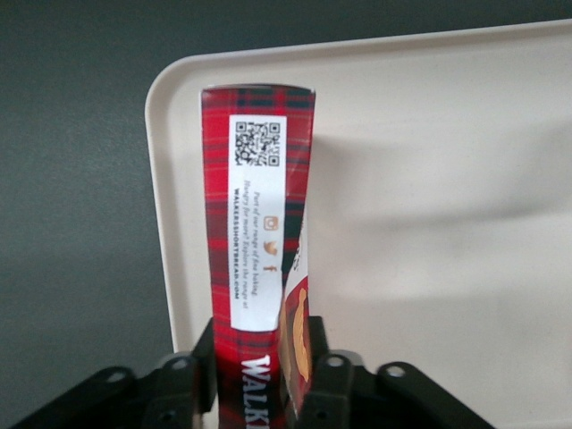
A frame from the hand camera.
How much do I need to move up or down, in my own frame, to center the gripper on the box at pixel (258, 224) in cm?

up 5.8 cm

